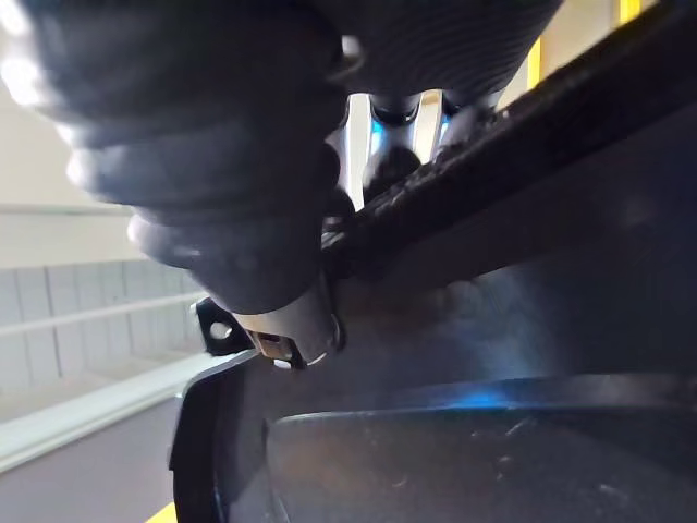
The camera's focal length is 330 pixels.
Compute the depth of the housing at 490,359 in camera coordinates.
[A] 49 centimetres
[B] 18 centimetres
[C] 11 centimetres
[D] 30 centimetres
Answer:
[C] 11 centimetres
Compute the depth of point 457,235 in camera coordinates.
[A] 16 centimetres
[B] 10 centimetres
Answer:
[B] 10 centimetres
What's the distance to point 337,385 from the camera position?
[A] 127 centimetres
[B] 29 centimetres
[C] 61 centimetres
[D] 14 centimetres
Answer:
[D] 14 centimetres
distance camera point 453,68
[A] 7 centimetres
[B] 2 centimetres
[C] 4 centimetres
[D] 14 centimetres
Answer:
[A] 7 centimetres
Checking: how far is point 539,478 from my camera right now?
[A] 22 centimetres
[B] 43 centimetres
[C] 11 centimetres
[D] 87 centimetres
Answer:
[C] 11 centimetres
Of point 500,239 and point 374,411, which is a longer way from the camera?
[A] point 374,411
[B] point 500,239
Answer:
[A] point 374,411
how far between point 167,232 and point 500,239
[A] 2 centimetres
[B] 9 centimetres
[C] 4 centimetres
Answer:
[B] 9 centimetres
I'd like the distance from the camera to point 167,232.
[A] 1 centimetre
[B] 6 centimetres
[C] 4 centimetres
[D] 2 centimetres
Answer:
[B] 6 centimetres
